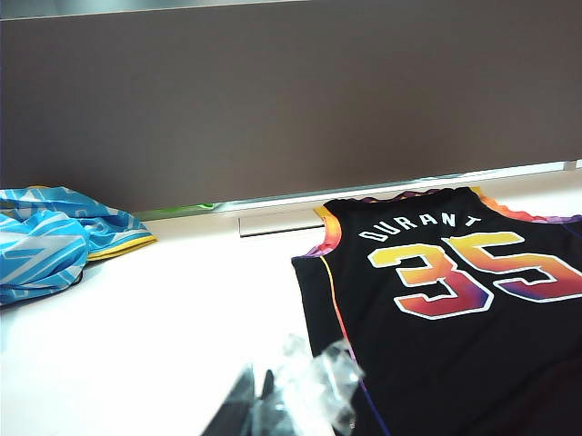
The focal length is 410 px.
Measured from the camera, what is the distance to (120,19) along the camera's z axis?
62.1cm

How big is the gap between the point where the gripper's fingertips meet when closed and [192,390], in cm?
29.6

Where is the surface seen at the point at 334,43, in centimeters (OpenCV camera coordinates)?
(5.8, -28.8, 67.7)

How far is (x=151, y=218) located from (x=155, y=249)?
13.8cm

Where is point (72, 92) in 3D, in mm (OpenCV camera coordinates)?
(-357, -201, 655)

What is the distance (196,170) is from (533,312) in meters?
0.557

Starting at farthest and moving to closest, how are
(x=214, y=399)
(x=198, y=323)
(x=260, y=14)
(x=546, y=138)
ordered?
1. (x=546, y=138)
2. (x=260, y=14)
3. (x=198, y=323)
4. (x=214, y=399)

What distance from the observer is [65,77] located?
2.116ft

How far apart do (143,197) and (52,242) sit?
223mm

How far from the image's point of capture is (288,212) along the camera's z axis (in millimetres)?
754

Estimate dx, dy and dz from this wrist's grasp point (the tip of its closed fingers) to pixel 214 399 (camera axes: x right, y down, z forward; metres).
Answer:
(-0.061, 0.112, 0.250)

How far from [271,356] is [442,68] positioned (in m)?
0.583

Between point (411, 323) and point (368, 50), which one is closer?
point (411, 323)

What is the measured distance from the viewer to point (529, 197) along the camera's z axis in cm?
72.9

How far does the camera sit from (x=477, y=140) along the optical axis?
0.790m

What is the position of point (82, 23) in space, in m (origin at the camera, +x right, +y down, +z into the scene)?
(-0.322, -0.292, 0.616)

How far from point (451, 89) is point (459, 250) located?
13.09 inches

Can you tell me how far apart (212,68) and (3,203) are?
0.368 m

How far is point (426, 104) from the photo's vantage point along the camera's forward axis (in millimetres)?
745

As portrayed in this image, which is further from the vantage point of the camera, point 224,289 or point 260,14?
point 260,14

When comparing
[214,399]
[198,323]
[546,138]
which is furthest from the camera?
[546,138]

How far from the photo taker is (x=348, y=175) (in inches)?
30.87

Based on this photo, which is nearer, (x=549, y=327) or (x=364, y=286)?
(x=549, y=327)

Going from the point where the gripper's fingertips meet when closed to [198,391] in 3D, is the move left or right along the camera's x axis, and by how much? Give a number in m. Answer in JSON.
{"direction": "left", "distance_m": 0.076}

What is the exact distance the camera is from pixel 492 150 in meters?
0.803

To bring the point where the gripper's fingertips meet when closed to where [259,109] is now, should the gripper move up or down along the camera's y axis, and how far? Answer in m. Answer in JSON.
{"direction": "up", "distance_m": 0.226}

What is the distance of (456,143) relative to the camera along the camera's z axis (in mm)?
785
